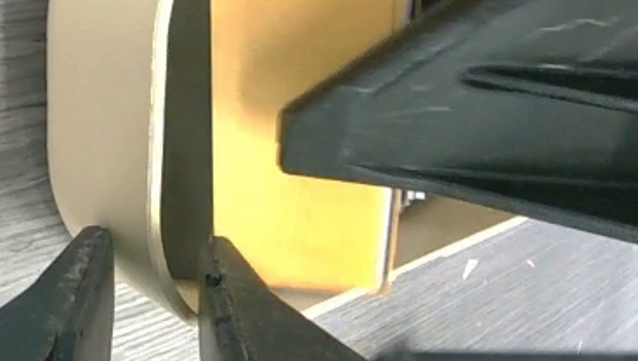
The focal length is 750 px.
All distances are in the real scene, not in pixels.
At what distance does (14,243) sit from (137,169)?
0.159ft

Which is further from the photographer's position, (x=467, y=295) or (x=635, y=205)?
(x=467, y=295)

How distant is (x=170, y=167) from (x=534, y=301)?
0.30 meters

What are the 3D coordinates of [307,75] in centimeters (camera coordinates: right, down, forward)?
(-0.3, -2.1, 15.4)

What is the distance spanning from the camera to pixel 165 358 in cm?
20.5

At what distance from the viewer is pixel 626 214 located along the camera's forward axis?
145mm

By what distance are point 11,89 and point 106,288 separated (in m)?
0.05

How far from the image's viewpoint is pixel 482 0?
0.13 metres

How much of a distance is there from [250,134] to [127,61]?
0.133 feet

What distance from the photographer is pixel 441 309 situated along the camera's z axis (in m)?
0.33

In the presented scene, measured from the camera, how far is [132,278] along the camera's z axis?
0.14 metres

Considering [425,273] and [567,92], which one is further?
[425,273]

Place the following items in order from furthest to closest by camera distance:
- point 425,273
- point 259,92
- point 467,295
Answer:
1. point 467,295
2. point 425,273
3. point 259,92

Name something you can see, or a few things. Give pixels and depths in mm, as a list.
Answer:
- orange card (295, 63): 153 mm

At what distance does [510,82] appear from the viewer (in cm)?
13.3

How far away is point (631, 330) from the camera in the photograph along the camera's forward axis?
57.6cm

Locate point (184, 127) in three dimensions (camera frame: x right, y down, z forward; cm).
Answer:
(-2.8, -1.1, 15.3)

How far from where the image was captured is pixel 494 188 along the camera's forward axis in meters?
0.14
